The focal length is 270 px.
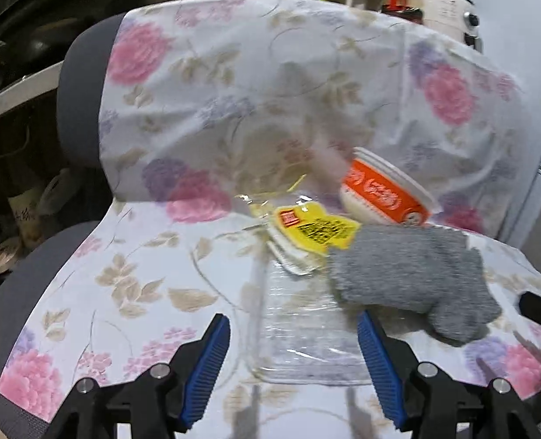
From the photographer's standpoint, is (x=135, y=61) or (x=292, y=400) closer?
(x=292, y=400)

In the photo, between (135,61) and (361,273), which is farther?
(135,61)

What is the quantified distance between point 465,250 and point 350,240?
0.129 m

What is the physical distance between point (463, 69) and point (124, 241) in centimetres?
61.3

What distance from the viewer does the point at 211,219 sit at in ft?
1.281

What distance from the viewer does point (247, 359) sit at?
0.187 meters

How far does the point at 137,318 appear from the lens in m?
0.224

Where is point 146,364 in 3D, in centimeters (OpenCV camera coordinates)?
(-10.5, 11.4, 18.1)

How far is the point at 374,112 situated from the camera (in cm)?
35.4

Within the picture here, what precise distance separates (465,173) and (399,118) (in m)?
0.168

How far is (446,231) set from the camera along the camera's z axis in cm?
24.1

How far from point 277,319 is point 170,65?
1.183 ft

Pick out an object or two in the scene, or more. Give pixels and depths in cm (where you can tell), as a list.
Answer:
- yellow snack wrapper (316,232): 31.0 cm
- grey sock (412,280): 19.8 cm
- floral cloth (128,282): 26.8 cm
- clear plastic container (307,334)

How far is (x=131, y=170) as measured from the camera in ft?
1.247

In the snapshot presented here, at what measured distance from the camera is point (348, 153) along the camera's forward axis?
386 mm

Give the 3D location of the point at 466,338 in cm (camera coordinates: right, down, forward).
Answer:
(18.7, 10.9, 18.8)

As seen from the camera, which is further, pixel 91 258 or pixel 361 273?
pixel 91 258

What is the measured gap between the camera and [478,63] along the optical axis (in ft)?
1.050
